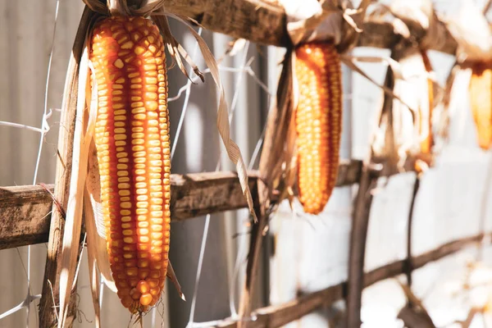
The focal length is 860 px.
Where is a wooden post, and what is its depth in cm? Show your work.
Pixel: (363, 215)
Opposite edges: (348, 325), (390, 70)
Size in the image = √((390 − 348)² + (325 − 70)²) = 258 px
True size ≈ 33.2 cm
Distance = focal length × true size / size in the image = 860 × 33.2 / 258 = 110.7 cm
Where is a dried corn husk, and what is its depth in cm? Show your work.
Pixel: (405, 112)
Opposite edges: (395, 169), (416, 49)
Size in the image = √((416 − 395)² + (169 − 49)²) = 122 px
True size ≈ 14.0 cm
Distance = focal length × true size / size in the image = 860 × 14.0 / 122 = 98.7 cm
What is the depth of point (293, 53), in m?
0.82
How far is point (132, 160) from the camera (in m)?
0.62
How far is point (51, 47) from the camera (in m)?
0.78
